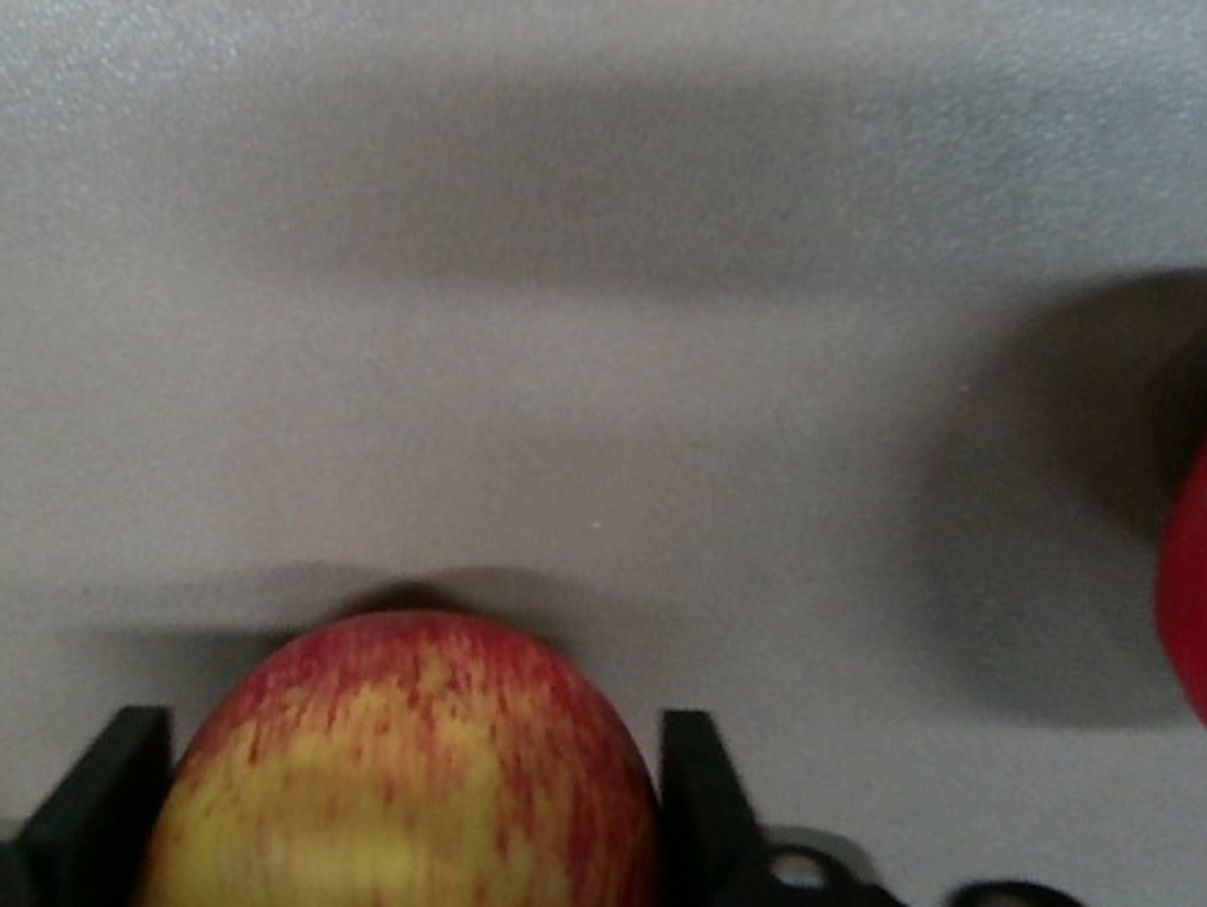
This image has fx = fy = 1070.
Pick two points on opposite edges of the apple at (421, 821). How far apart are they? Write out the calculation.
Actual size ≈ 5.9 cm
Edges: (158, 821), (654, 821)
Apparent size = 654 - 158 = 496 px
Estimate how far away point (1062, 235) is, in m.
0.155
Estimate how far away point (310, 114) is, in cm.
14.9
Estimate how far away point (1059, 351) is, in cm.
16.0
